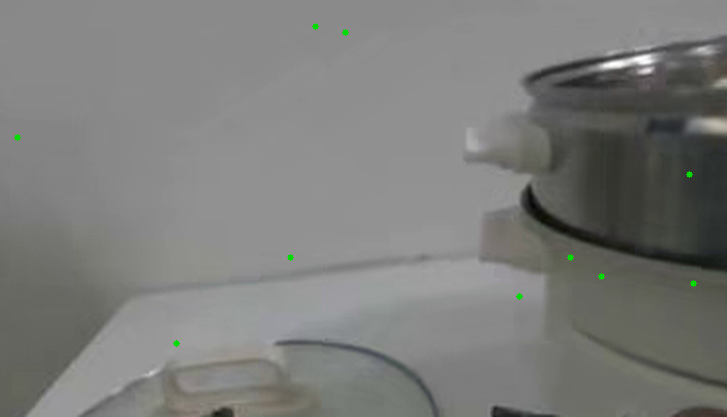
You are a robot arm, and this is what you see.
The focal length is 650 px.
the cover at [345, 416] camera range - 0.459 meters
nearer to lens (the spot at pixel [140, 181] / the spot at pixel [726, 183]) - The spot at pixel [726, 183]
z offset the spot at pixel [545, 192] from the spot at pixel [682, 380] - 0.063 meters
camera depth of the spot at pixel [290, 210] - 0.742 meters
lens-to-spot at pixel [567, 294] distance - 0.360 meters
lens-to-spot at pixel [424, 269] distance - 0.725 meters
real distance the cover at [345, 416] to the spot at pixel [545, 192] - 0.218 meters
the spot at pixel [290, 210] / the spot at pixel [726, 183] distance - 0.532 meters
